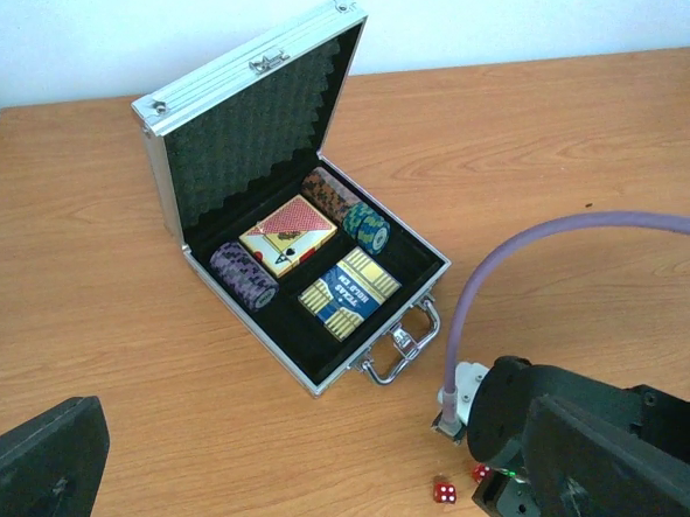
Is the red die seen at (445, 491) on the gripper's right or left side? Looks like right.
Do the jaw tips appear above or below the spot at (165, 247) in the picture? The jaw tips appear below the spot at (165, 247) in the picture.
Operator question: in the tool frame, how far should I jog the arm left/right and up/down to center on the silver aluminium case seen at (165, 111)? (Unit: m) Move 0.101 metres to the left and 0.034 metres up.
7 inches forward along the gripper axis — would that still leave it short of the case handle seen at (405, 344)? yep
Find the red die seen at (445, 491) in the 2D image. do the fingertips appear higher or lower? In the 2D image, the fingertips appear higher than the red die seen at (445, 491).
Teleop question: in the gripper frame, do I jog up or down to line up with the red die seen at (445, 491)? For pointing at the red die seen at (445, 491), the required vertical shift in the gripper's own frame is down.
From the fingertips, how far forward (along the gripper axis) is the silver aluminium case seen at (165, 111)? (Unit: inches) Around 9.7 inches forward.
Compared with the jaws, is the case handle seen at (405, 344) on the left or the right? Easy: right.
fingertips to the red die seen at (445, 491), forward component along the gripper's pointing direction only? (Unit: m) 0.206 metres or so.
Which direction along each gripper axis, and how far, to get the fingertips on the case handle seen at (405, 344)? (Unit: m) The fingertips will meet the case handle seen at (405, 344) after a gripper-frame move of 0.092 metres to the right, 0.202 metres down and 0.314 metres forward.
